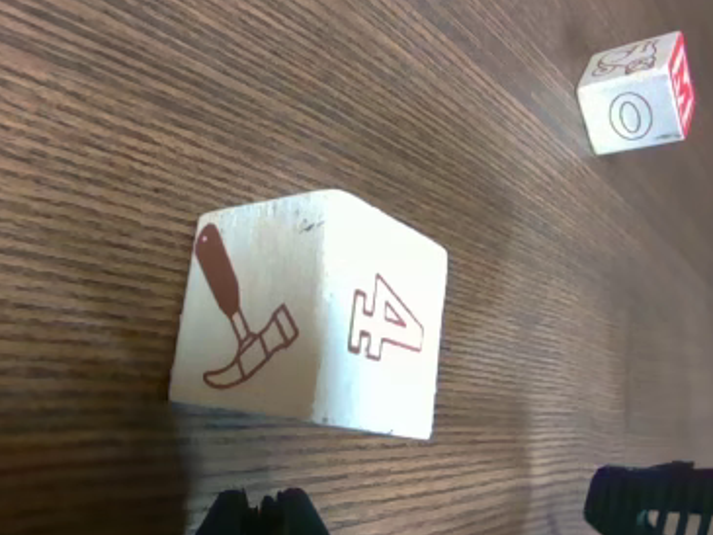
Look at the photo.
Prompt: After swapping the positions of the pale cube at (637, 94) and the hammer cube at (307, 346) in an editor, which side of the hammer cube at (307, 346) is the pale cube at (637, 94) on, left or right?
Response: left

Prompt: Someone behind the camera has a finger on the pale cube at (637, 94). Should I tell them to slide it right or left to reach the hammer cube at (307, 346)?
Response: left

Prompt: If a depth map placed the pale cube at (637, 94) at the distance where the hammer cube at (307, 346) really is, would the mapped distance for the pale cube at (637, 94) be too low or too high?
Response: too low

Prompt: Using a depth slice that isolates whichever of the pale cube at (637, 94) and the hammer cube at (307, 346) is nearer, would the slice contain the hammer cube at (307, 346)?
Response: yes

